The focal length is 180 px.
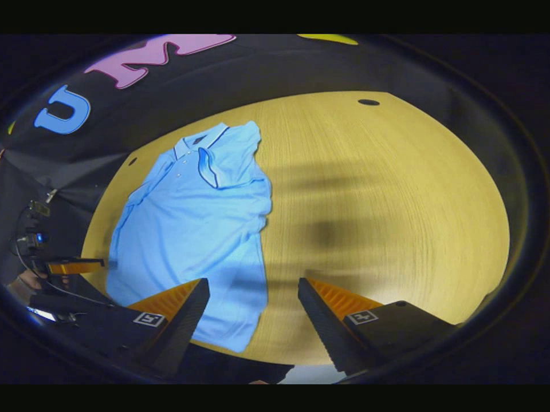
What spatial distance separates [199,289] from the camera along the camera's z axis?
112 millimetres

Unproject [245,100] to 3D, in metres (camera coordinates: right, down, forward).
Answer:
(-0.078, -0.397, 0.456)

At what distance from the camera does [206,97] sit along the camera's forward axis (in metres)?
0.426

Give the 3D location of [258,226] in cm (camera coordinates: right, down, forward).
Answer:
(-2.3, 3.2, 23.3)

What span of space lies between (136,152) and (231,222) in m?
0.687

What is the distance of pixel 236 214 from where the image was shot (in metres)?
0.251

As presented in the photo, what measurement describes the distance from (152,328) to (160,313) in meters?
0.023

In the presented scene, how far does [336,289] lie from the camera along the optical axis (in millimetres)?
115

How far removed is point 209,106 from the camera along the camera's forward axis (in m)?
0.471

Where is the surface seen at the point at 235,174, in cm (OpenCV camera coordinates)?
(-6.7, -6.1, 28.8)

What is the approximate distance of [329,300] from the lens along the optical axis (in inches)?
3.88

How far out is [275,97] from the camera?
1.467 feet

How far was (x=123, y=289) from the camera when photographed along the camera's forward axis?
0.208 meters

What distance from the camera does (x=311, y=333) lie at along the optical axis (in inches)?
5.82
